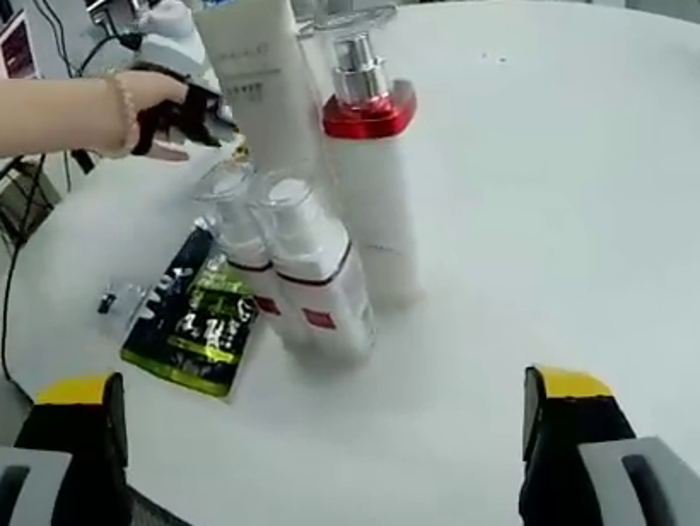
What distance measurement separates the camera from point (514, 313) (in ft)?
0.672

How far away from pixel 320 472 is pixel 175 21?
35.6 centimetres

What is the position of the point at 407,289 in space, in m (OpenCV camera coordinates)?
(0.034, 0.016, 0.216)

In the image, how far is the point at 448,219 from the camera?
268mm

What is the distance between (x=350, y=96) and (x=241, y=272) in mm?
95

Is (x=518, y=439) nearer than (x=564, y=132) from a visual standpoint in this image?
Yes

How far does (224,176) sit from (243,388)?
13.5cm

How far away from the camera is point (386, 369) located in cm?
20.3

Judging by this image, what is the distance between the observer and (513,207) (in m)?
0.259

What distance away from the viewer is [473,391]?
181 millimetres

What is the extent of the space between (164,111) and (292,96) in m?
0.199

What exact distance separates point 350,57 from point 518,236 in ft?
0.584

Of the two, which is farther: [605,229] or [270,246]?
[605,229]

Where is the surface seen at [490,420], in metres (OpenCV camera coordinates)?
(0.074, 0.084, 0.168)

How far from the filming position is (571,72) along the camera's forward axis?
0.390 meters

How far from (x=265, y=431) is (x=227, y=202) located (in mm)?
134

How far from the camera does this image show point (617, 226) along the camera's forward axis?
22.1 cm

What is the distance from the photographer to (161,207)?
1.243ft

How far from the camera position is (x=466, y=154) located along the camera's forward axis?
1.036ft

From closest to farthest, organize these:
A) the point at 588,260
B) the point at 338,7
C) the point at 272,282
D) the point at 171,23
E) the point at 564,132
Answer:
the point at 272,282 → the point at 588,260 → the point at 171,23 → the point at 564,132 → the point at 338,7

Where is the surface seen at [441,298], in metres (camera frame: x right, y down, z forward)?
(0.058, 0.023, 0.226)

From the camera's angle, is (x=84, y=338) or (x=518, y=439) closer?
(x=518, y=439)

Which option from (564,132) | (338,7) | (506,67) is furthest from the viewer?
(338,7)
